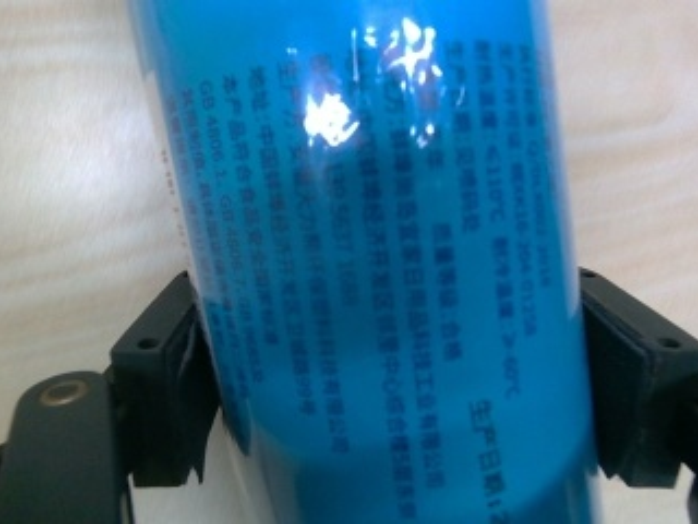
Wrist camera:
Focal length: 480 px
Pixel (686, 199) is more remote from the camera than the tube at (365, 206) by 70 mm.
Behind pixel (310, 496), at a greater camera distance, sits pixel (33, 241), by 32 mm.
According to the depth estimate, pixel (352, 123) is 56 mm from the camera.
